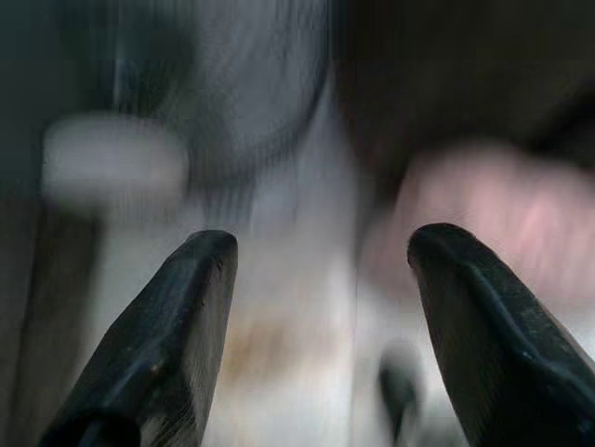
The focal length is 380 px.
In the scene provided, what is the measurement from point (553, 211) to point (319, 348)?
1.312 ft

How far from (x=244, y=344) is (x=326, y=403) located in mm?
162

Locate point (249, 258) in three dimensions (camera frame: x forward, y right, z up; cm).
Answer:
(66.2, -9.1, -6.1)

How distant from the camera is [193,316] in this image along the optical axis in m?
0.06

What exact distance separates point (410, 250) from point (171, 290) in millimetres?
66

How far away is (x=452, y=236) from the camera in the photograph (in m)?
0.09

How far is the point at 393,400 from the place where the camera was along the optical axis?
59.7 centimetres

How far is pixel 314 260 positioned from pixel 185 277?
0.59 metres

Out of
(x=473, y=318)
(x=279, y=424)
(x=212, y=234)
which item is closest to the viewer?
(x=473, y=318)

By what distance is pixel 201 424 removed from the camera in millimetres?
71

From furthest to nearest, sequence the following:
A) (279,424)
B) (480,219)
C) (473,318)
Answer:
(279,424), (480,219), (473,318)

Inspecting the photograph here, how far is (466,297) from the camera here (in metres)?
0.07

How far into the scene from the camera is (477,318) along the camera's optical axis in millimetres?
65

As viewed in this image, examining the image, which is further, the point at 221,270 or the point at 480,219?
the point at 480,219

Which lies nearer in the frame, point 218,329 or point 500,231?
point 218,329

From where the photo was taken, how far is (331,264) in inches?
25.84

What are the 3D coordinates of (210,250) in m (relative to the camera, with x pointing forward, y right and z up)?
(0.082, -0.020, -0.006)

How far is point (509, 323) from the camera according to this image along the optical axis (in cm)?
6.0

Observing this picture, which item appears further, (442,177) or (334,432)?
(334,432)

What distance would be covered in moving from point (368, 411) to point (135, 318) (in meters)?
0.62

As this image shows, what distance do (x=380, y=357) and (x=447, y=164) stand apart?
369 millimetres

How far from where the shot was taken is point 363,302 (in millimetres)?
631

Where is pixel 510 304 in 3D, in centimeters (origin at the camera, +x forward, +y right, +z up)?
(6.2, 3.5, -1.3)
